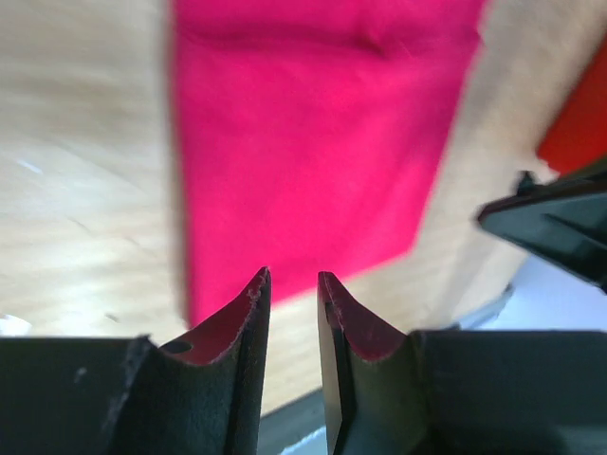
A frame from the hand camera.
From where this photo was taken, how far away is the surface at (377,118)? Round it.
Roughly 24 centimeters from the viewpoint.
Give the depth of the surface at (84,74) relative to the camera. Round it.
It's about 15 centimeters away.
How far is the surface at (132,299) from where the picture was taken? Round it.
Looks like 22 centimeters.
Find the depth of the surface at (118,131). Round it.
Looks like 16 centimeters.
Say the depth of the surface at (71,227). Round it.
Somewhere near 18 centimeters.
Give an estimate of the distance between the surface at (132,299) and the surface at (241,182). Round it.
Just about 10 centimeters.
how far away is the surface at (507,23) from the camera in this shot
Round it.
Depth: 28 centimeters.
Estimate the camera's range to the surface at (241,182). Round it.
About 21 centimeters.
